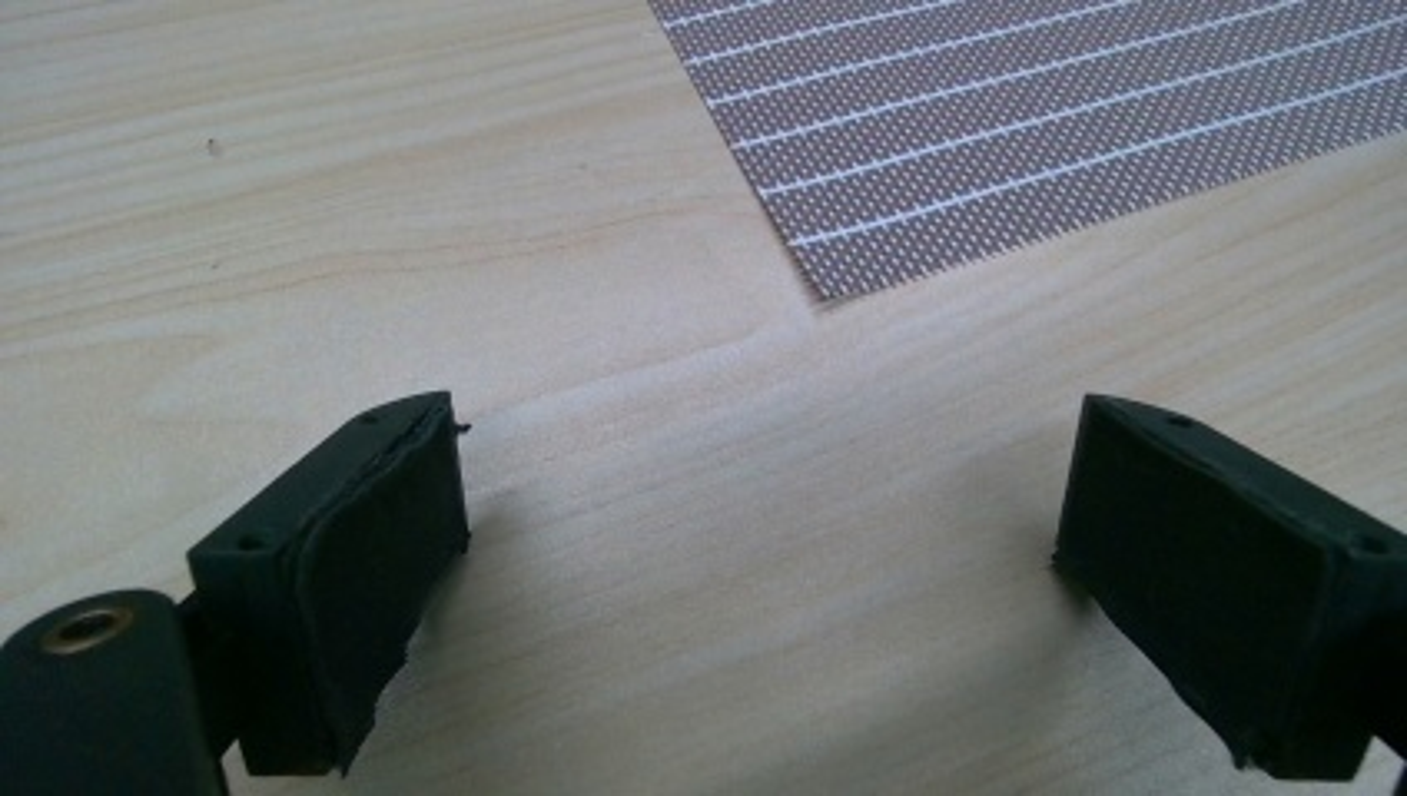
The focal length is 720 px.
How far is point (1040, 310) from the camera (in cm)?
11.8
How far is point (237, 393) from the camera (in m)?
0.111
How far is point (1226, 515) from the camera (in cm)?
6.6
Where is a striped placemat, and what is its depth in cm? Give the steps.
Location: (950, 127)
Opposite edges: (731, 149), (1338, 149)
Size in pixels = 1338 − 731 = 607 px
Physical size ≈ 11.4 cm
Depth = focal length × physical size ÷ size in pixels = 720 × 11.4 ÷ 607 = 13.5 cm
